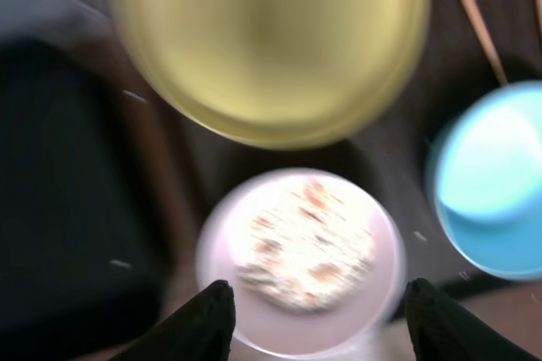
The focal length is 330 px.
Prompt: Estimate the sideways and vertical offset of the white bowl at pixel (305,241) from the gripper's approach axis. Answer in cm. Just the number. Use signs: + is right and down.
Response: (-0.7, 6.6)

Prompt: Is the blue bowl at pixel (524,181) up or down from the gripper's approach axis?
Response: down

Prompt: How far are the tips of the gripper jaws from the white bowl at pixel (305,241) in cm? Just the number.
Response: 13.3

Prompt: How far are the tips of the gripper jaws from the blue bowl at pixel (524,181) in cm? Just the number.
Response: 21.8

